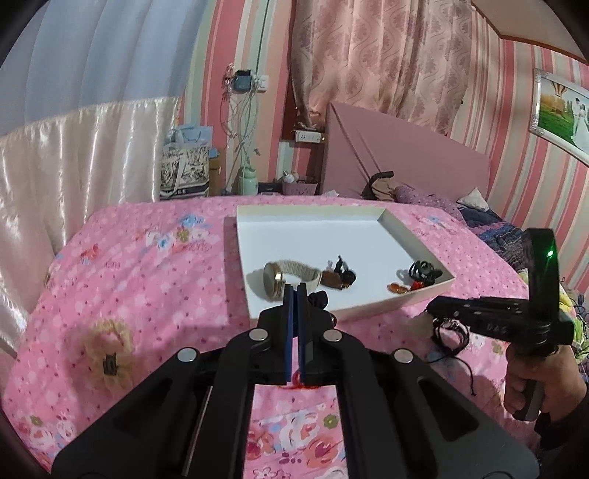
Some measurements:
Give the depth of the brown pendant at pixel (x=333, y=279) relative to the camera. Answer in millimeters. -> 310 mm
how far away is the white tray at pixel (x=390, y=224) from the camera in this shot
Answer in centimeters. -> 47.2 cm
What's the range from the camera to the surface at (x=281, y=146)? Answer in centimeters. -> 121.0 cm
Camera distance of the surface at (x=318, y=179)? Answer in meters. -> 1.286 m
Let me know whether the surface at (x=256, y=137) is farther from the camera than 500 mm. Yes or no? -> Yes
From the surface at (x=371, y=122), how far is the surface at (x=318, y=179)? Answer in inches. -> 19.2 in
